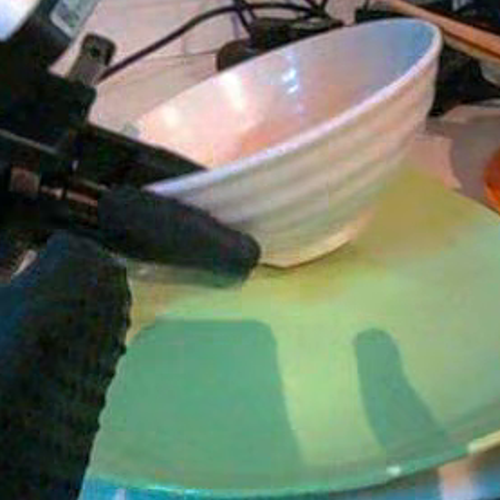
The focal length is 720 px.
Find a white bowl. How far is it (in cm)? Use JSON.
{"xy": [253, 121], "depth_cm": 36.9}
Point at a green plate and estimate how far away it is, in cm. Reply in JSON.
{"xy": [374, 363], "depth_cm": 25.3}
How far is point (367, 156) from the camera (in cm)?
25.5
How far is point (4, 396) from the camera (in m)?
0.07
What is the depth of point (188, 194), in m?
0.24
